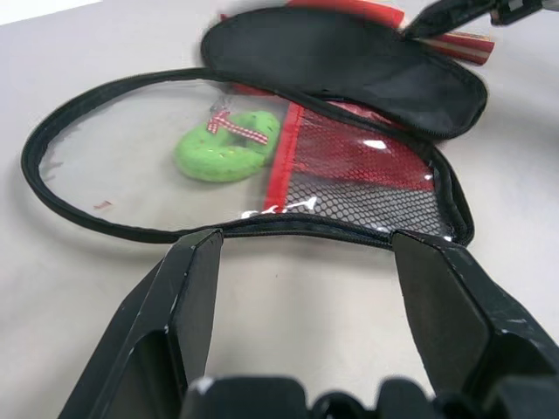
1. Estimate how far from the lens the spot at pixel 363,187 is.
about 8.3 inches
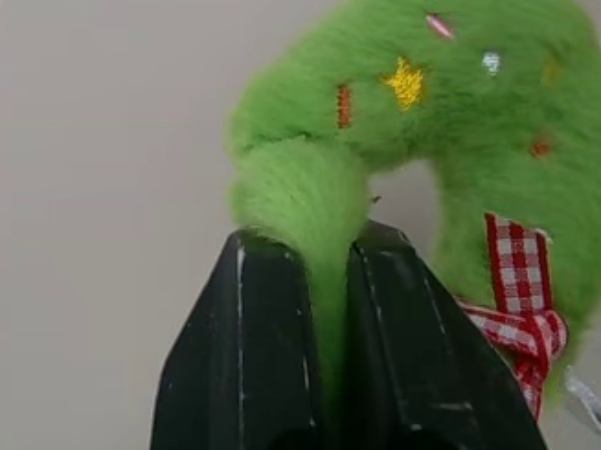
2. Estimate how far from the lens the green plush wreath charm seen at 469,103 is.
about 4.1 inches
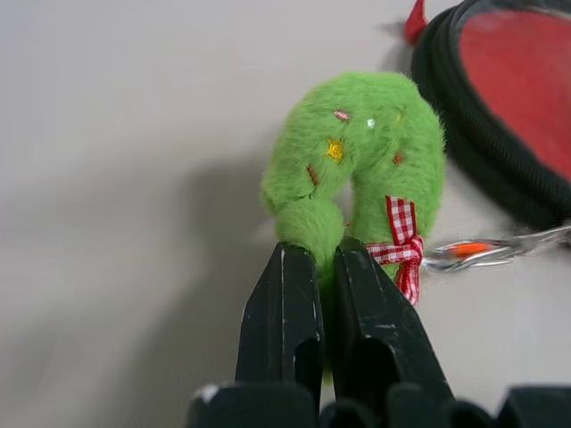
3. Estimate how far from the lens the fuzzy green wreath charm seen at 357,151 is.
about 3.8 inches
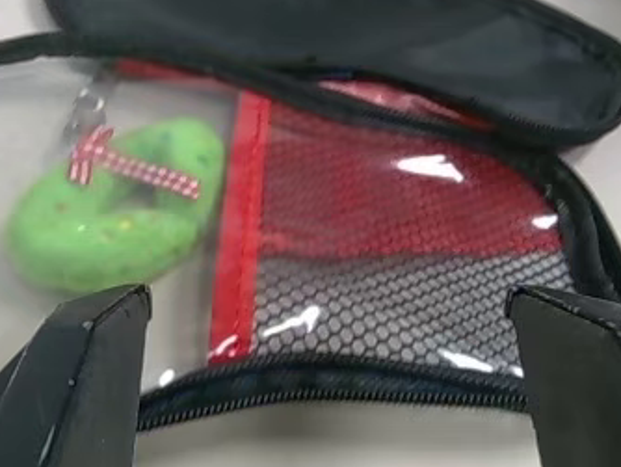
4. Estimate how far from the lens the green trinket seen at 114,203 is.
about 7.9 inches
